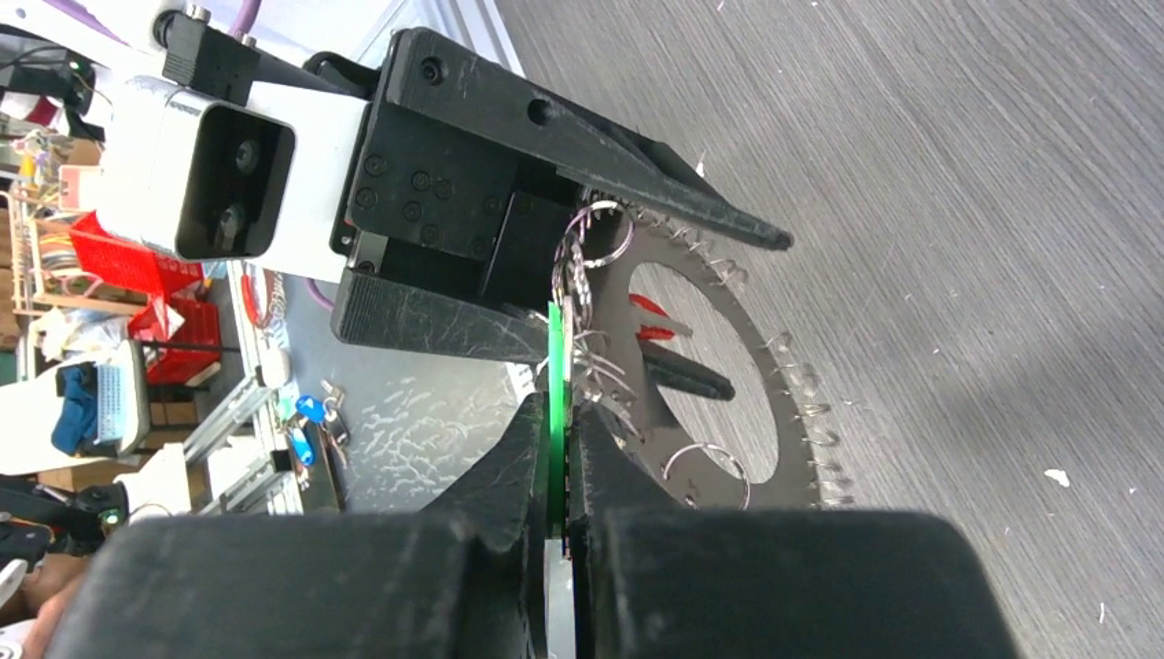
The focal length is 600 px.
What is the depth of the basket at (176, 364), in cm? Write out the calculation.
Physical size ~ 38.8 cm
Edges: (174, 298), (174, 383)
Apparent size = 383 - 298 = 85 px
Depth = focal length * physical size / apparent size = 600 * 38.8 / 85 = 273.9 cm
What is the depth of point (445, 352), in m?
0.185
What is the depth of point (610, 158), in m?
0.168
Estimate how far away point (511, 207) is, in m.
0.192
